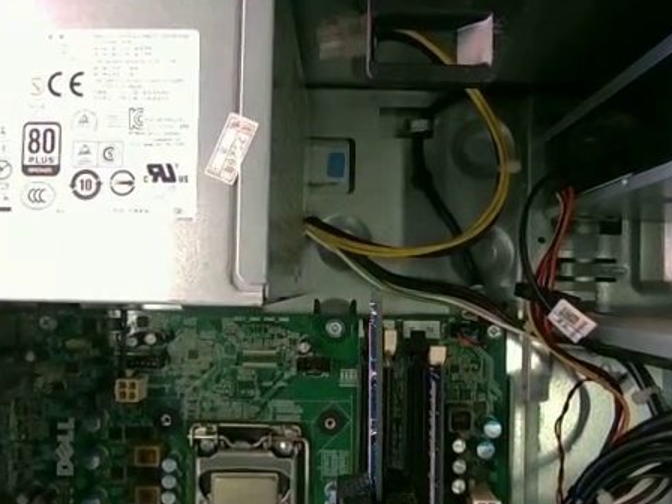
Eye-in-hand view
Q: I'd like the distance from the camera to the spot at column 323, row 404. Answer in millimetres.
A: about 269 millimetres
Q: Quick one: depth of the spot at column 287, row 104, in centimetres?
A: about 17.1 centimetres
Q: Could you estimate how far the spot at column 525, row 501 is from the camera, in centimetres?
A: about 27.2 centimetres
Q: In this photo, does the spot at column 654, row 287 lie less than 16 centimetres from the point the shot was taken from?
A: no
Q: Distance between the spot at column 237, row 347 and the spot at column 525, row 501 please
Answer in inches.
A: about 6.0 inches
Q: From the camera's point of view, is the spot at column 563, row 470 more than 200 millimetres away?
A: yes
